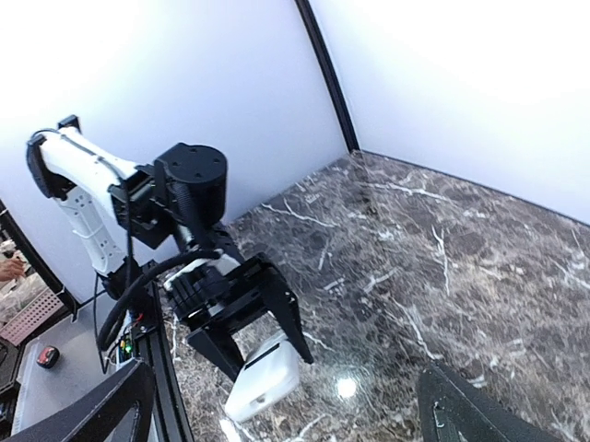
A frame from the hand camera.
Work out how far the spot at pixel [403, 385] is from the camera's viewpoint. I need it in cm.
33.7 cm
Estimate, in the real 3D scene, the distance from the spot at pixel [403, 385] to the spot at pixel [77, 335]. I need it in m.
0.763 m
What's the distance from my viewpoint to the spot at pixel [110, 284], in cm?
56.2 cm
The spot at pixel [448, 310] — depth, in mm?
398 mm
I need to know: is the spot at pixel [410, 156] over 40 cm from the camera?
Yes
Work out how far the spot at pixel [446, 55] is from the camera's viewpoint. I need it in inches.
20.6 in
